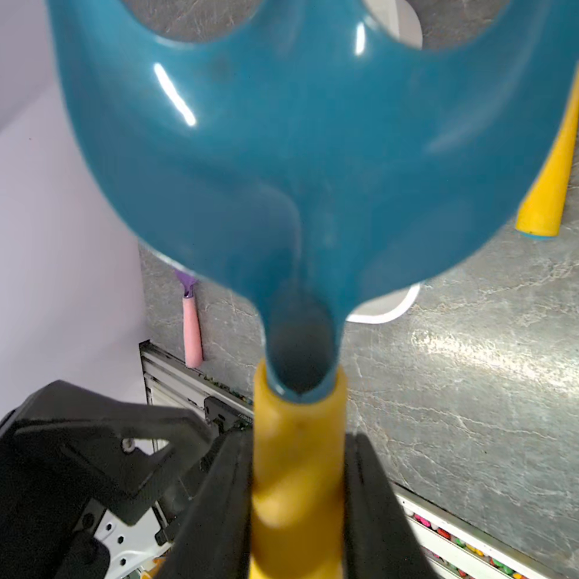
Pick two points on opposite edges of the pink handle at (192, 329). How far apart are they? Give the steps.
Actual span ~ 9.8 cm
Opposite edges: (191, 296), (194, 367)
Span in pixels = sqrt((194 - 191)**2 + (367 - 296)**2) = 71 px
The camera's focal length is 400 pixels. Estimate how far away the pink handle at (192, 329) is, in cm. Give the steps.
Distance from the camera = focal length * actual span / span in pixels = 400 * 9.8 / 71 = 55.2 cm
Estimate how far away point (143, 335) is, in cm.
72.9
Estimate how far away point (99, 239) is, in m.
0.66
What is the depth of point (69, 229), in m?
0.63
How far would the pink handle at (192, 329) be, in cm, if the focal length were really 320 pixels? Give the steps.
Distance from the camera = focal length * actual span / span in pixels = 320 * 9.8 / 71 = 44.2 cm
